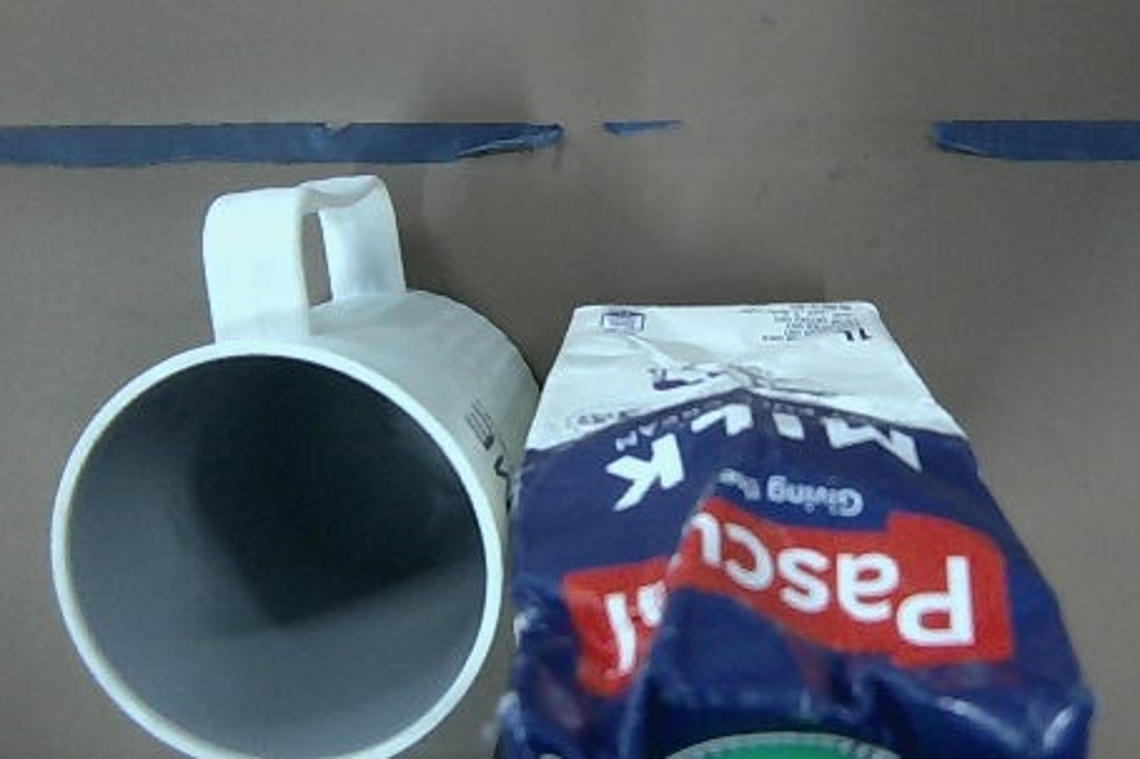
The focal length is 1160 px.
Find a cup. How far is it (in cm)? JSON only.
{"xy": [279, 509], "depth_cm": 28.8}
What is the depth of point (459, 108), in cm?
28.5
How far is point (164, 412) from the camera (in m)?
0.224
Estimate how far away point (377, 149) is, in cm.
28.7
